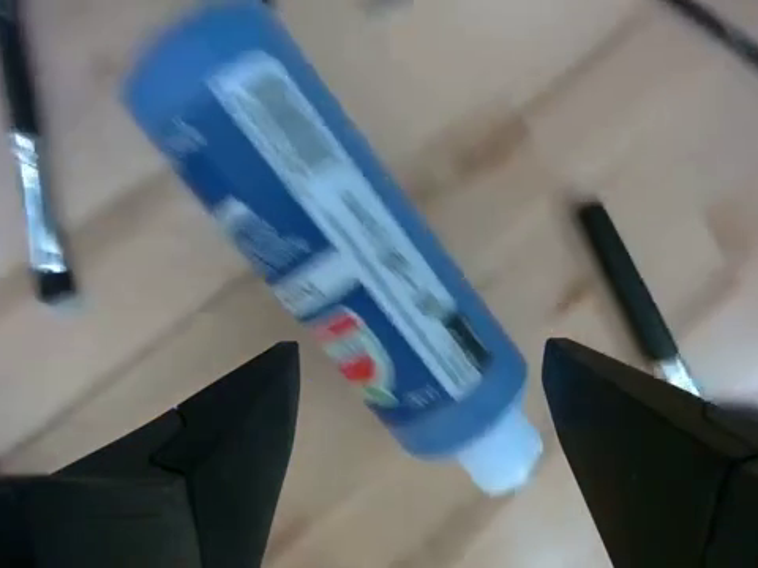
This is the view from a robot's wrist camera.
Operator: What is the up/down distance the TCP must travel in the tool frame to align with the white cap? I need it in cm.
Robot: 5.1 centimeters down
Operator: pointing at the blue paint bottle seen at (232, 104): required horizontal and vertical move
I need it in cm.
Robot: 4.8 centimeters to the left / 5.2 centimeters up
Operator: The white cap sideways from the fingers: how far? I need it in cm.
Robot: 2.5 centimeters to the right
